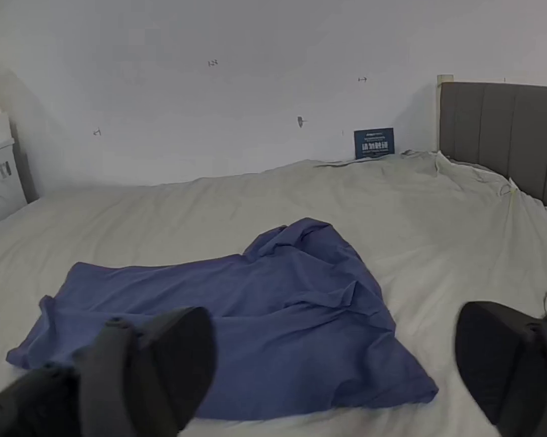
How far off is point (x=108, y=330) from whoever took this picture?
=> 0.074 meters
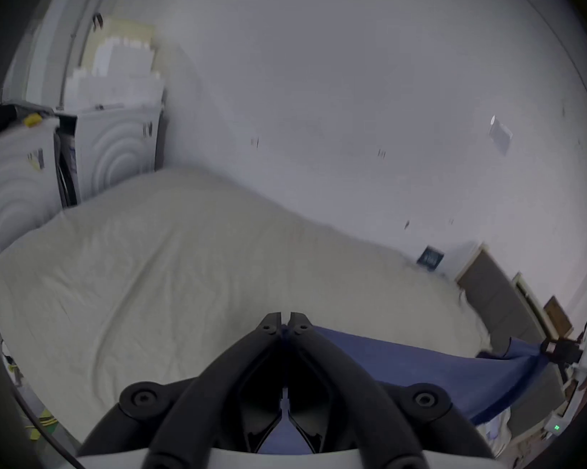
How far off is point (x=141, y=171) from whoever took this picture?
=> 0.916 meters
